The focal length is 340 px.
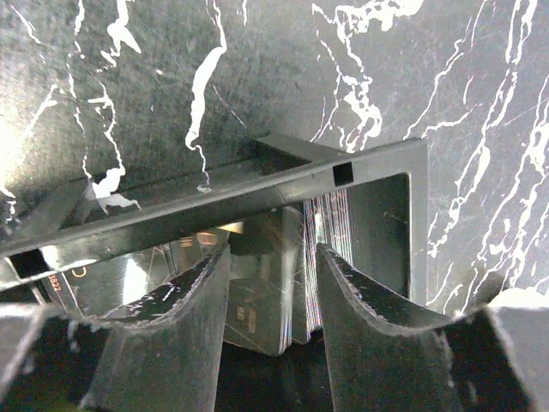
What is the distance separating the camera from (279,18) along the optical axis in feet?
0.53

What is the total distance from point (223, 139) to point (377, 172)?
0.280 ft

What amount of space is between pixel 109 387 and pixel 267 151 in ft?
0.44

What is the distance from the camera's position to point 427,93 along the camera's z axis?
202 mm

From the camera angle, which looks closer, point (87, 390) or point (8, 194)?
point (87, 390)

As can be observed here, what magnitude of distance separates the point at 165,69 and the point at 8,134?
2.74 inches

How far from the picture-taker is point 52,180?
147mm

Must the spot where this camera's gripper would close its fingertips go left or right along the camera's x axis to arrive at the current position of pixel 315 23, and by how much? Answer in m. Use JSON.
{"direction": "right", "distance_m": 0.020}

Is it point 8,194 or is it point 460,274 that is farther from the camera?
point 460,274

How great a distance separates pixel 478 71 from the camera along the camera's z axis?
0.21m

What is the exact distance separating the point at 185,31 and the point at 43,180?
91 mm

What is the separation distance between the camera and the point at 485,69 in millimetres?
213

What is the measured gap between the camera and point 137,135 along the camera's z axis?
15.3 cm

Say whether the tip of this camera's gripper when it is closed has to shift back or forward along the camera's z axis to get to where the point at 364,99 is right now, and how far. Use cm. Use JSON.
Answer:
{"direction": "forward", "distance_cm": 3.9}

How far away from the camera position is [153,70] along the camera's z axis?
148 mm

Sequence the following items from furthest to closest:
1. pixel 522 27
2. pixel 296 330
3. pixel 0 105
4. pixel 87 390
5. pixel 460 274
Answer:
pixel 460 274, pixel 522 27, pixel 296 330, pixel 0 105, pixel 87 390

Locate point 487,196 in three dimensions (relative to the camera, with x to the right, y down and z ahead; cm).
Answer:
(15.6, -1.0, 24.7)

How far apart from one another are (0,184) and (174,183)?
71mm

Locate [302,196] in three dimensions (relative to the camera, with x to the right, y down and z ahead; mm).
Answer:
(8, -4, 107)

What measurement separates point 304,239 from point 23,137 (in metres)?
0.13

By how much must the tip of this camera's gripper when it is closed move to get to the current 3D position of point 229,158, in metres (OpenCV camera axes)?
(-0.023, -0.045, 0.022)

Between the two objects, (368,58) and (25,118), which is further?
(368,58)

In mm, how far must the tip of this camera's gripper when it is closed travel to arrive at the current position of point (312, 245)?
18

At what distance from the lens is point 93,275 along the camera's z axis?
15.9 cm

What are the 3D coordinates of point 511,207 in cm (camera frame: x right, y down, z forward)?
(18.3, -0.2, 26.1)

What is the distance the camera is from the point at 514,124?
0.774 ft

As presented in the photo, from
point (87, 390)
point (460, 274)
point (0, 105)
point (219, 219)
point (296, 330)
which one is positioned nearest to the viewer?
point (87, 390)
